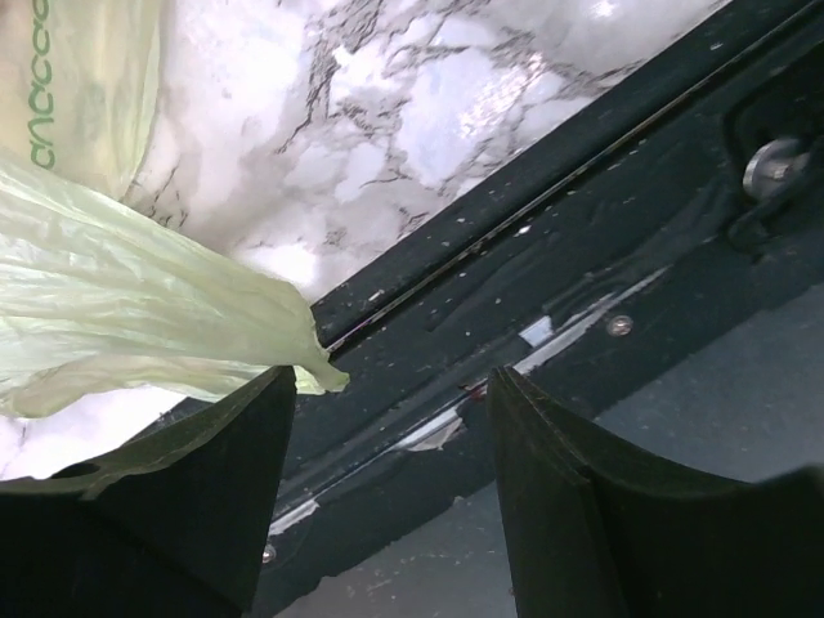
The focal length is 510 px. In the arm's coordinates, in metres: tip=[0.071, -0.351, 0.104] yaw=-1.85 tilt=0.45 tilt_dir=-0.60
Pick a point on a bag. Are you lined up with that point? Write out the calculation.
Bag: pixel (79, 61)
Where the gripper would land: (371, 270)
Offset right in the image ~ -0.101 m
Offset up in the image ~ 0.088 m
Image right, in the arm's axes = (cos(yaw), sin(yaw)) = (cos(-1.85), sin(-1.85)) = (-0.276, -0.961)
Image up, in the arm's axes = (-sin(yaw), cos(yaw)) = (0.961, -0.276)
Move = offset right * image right + offset up * image up = -0.101 * (-0.276, -0.961) + 0.088 * (0.961, -0.276) = (0.112, 0.073) m
Target = tip + move = (0.071, -0.351) + (0.112, 0.073) = (0.183, -0.278) m
Distance to move = sqrt(0.112**2 + 0.073**2) = 0.134 m
Lined up (within 0.02 m)? 0.134 >= 0.02, so no
